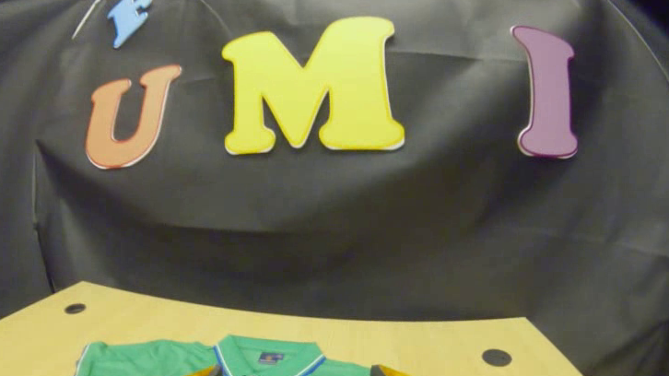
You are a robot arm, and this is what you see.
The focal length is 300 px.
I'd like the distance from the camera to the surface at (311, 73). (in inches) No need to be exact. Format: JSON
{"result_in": 21}
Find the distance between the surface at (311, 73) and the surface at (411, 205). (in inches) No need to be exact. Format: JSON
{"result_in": 13}
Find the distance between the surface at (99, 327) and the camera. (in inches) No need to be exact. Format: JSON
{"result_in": 14}
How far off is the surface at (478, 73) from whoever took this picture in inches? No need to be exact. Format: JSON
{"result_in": 18}
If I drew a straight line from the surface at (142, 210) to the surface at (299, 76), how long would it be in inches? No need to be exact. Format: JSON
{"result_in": 19}
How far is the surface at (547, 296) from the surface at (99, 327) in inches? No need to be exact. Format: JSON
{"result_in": 36}
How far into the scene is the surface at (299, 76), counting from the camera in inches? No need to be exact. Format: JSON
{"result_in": 21}
